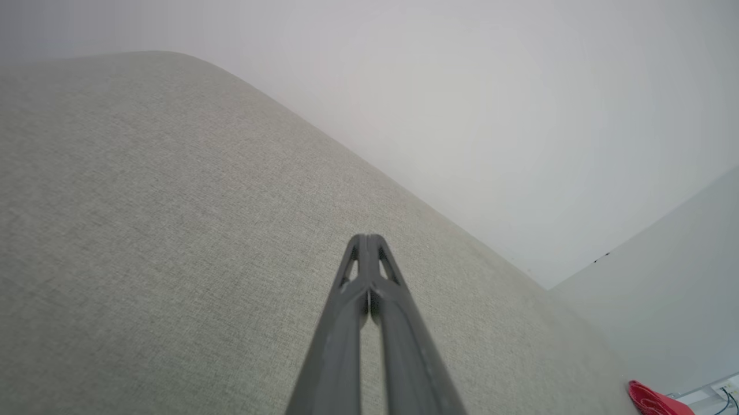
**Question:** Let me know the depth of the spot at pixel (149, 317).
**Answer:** 159 millimetres

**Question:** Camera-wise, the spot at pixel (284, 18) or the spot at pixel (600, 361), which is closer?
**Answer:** The spot at pixel (600, 361)

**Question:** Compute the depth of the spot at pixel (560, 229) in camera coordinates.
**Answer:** 725 millimetres

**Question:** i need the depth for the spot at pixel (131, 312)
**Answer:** 156 millimetres

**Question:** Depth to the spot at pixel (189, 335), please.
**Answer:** 165 millimetres

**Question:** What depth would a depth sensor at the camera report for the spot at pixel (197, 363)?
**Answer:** 159 millimetres

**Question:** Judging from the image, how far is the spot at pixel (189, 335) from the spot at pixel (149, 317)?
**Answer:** 24 millimetres

